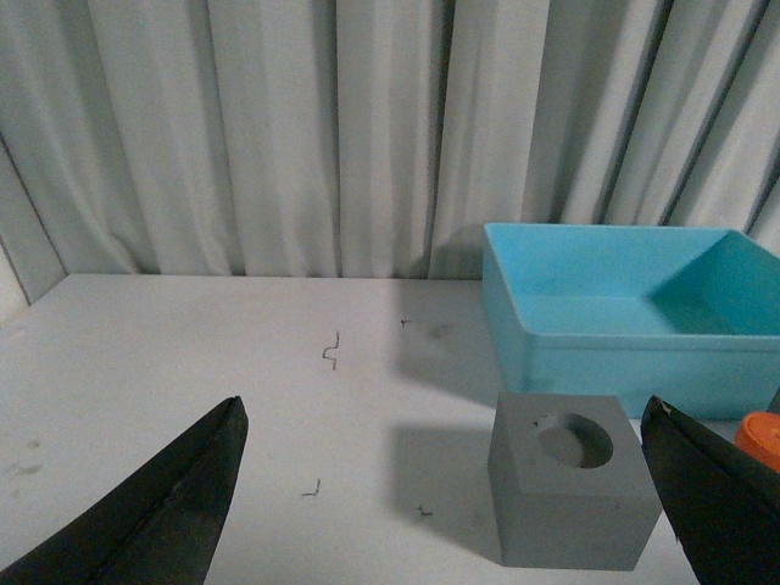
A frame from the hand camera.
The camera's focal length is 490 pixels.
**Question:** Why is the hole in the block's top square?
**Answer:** It isn't square; it's round.

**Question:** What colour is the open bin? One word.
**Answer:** Blue

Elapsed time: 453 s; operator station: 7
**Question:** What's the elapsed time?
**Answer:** 453 s

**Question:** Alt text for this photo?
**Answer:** A block with a hole in its top sits in front of an open bin on a pale table, seen between two dark gripper fingers.

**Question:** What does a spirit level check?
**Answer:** It checks whether a surface is level or upright.

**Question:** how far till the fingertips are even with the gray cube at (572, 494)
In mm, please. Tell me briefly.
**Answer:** About 115 mm along the axis.

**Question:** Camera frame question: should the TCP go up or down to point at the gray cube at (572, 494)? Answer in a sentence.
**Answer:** Camera frame says down.

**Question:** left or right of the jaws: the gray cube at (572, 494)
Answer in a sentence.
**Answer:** For the gray cube at (572, 494), it's right.

